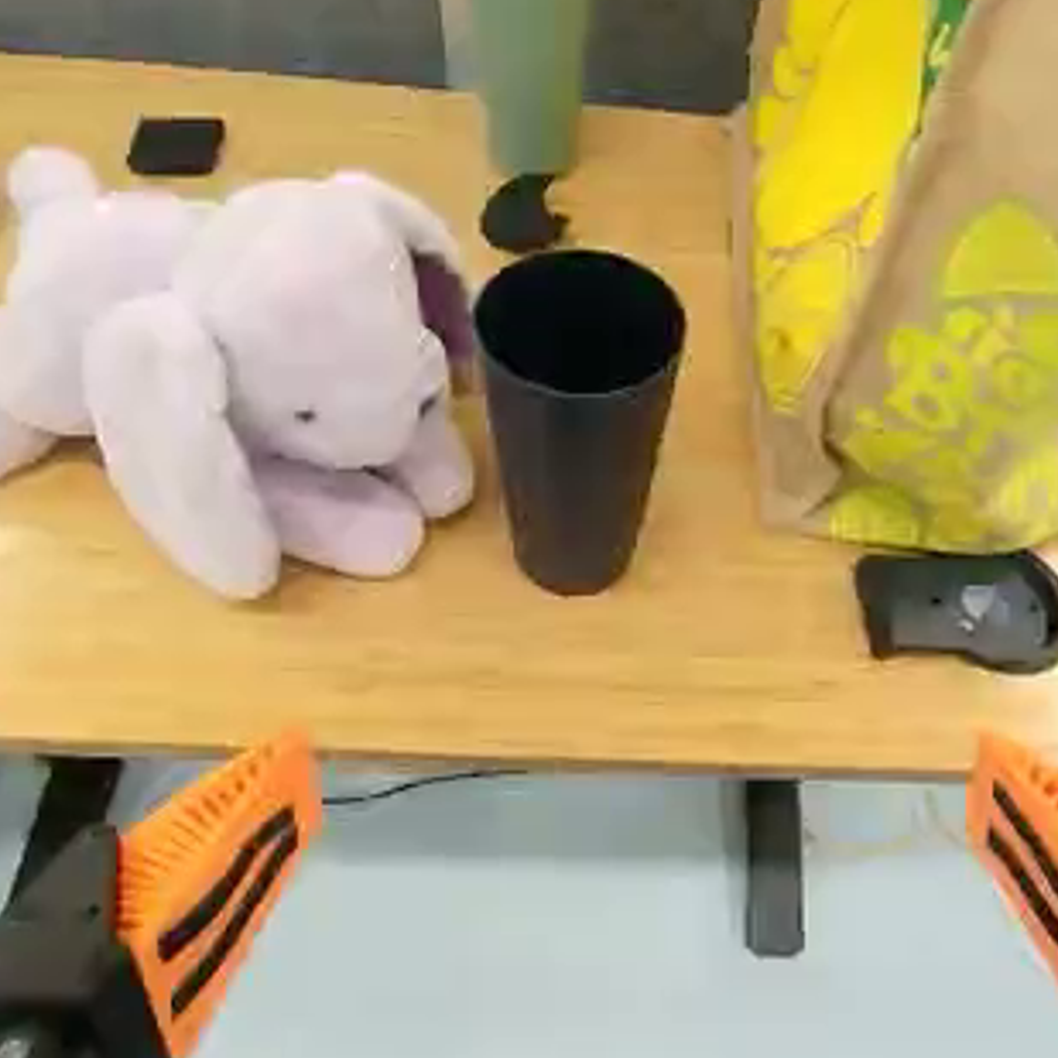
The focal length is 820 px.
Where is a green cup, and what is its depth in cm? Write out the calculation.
Pixel: (535, 22)
Edge pixels: (474, 32), (587, 32)
Span in the image = 587 - 474 = 113 px
Physical span ≈ 7.8 cm
Depth = focal length · physical span / span in the image = 820 · 7.8 / 113 = 56.6 cm
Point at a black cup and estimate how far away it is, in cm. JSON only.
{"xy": [580, 412], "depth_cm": 31.7}
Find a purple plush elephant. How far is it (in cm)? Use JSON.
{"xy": [213, 361], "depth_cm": 32.8}
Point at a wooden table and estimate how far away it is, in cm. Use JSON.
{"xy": [645, 693], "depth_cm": 42.8}
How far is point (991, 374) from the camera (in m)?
0.34
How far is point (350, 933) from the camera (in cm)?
98.1
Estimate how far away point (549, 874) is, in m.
1.04
